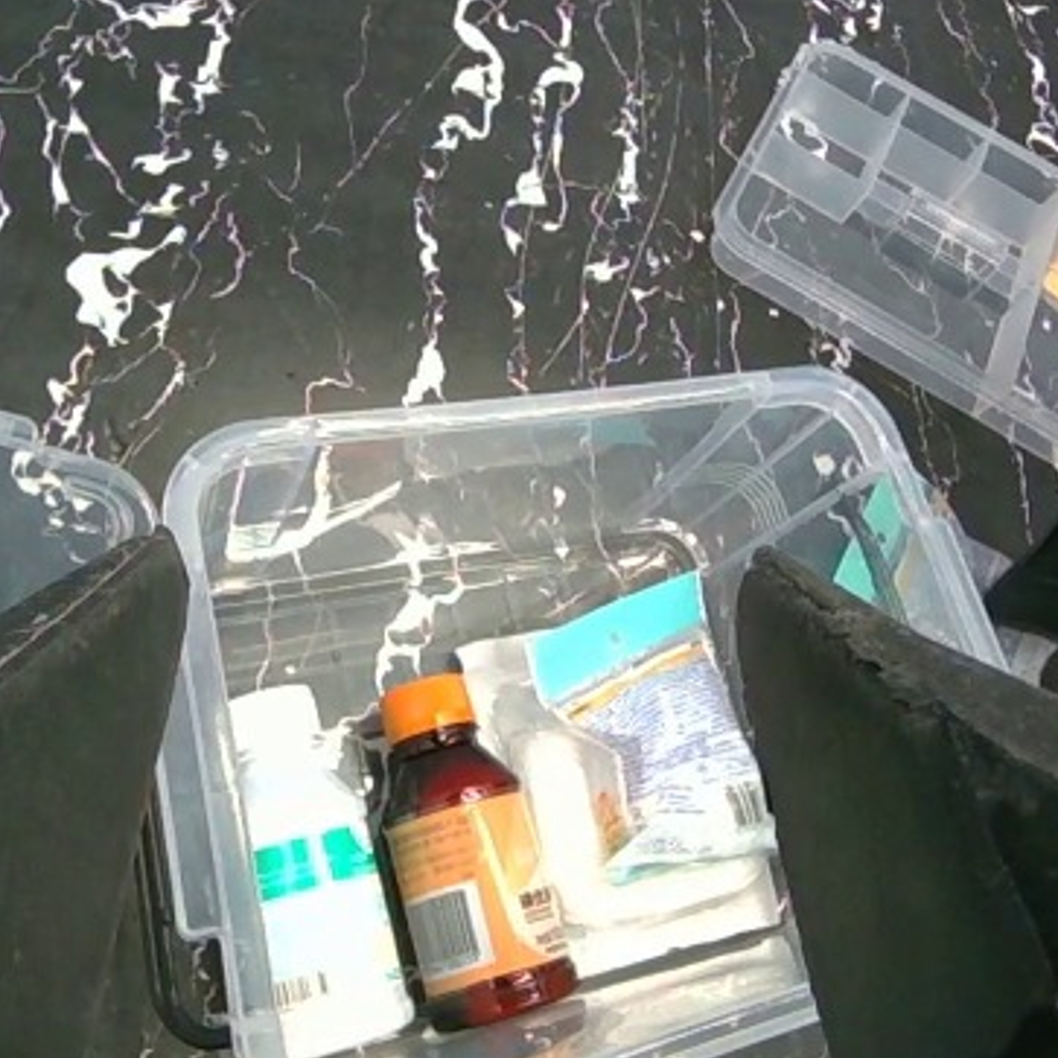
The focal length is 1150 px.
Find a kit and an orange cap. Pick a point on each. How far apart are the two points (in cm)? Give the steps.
Kit: pixel (520, 450), depth ~ 32.7 cm
Orange cap: pixel (426, 709), depth ~ 35.3 cm
Offset in the image plane ~ 8.5 cm
Depth offset = 35.3 - 32.7 = 2.6 cm
Total distance = sqrt(offset in the image plane**2 + depth offset**2) = sqrt(8.5**2 + 2.6**2) = 8.9 cm
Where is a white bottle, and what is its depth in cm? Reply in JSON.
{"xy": [304, 872], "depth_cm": 31.2}
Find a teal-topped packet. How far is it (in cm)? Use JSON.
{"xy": [651, 730], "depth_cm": 36.6}
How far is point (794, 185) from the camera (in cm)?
54.2
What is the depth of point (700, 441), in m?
0.357
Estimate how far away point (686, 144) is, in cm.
54.1
